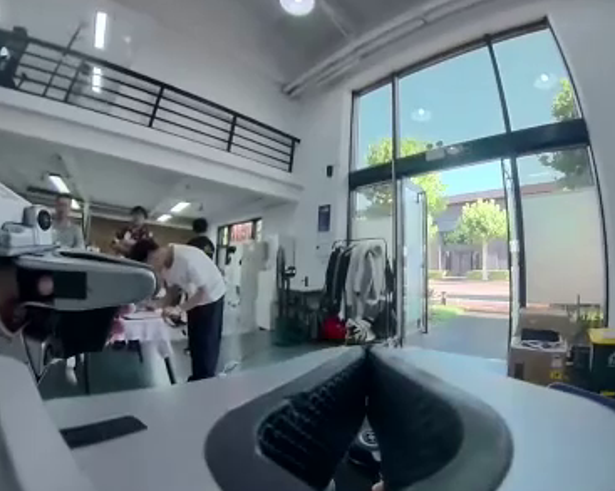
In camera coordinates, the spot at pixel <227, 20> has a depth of 14.4 ft.
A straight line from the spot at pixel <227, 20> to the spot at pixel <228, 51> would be 2.4 ft long.
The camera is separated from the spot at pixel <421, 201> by 13.0 ft.
